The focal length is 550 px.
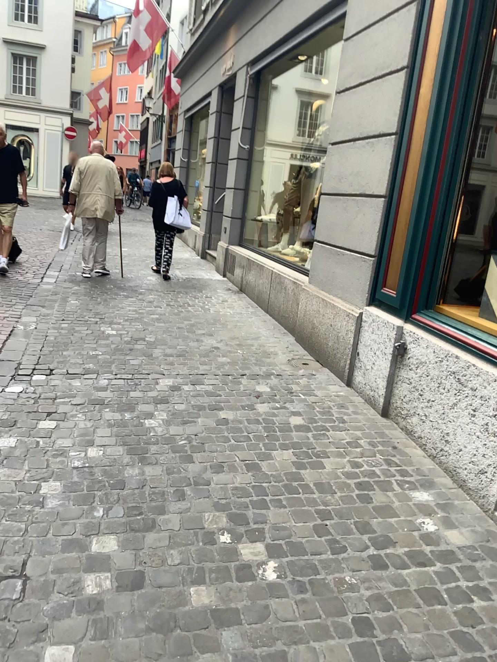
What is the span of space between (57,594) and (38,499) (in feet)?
1.90

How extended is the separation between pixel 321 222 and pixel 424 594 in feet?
10.9

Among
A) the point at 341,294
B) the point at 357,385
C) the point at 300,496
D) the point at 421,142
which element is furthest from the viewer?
the point at 341,294

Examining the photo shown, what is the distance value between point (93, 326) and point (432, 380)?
3.00 m

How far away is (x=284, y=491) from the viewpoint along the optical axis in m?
2.53

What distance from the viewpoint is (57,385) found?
11.4 feet

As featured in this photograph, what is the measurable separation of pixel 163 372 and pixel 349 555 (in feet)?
6.97

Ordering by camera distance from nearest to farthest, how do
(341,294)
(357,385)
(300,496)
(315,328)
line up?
(300,496)
(357,385)
(341,294)
(315,328)

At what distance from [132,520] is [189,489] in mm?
336

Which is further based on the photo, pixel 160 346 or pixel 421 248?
pixel 160 346

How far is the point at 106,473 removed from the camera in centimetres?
254

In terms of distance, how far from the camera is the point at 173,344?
15.0 ft

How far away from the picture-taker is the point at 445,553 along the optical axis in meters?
2.19

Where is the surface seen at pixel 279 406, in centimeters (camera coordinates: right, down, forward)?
(20, 53, 352)

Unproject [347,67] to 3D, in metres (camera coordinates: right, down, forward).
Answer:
(0.79, -2.04, 4.37)

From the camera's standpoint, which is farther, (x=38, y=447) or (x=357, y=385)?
(x=357, y=385)

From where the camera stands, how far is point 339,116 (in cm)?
448

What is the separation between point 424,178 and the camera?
3342 millimetres

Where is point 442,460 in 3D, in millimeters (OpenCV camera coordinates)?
(1017, 712, 2869)

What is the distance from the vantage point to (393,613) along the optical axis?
185cm

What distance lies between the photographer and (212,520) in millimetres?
2260

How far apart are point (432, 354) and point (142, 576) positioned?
194 cm

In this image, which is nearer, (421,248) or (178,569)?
(178,569)
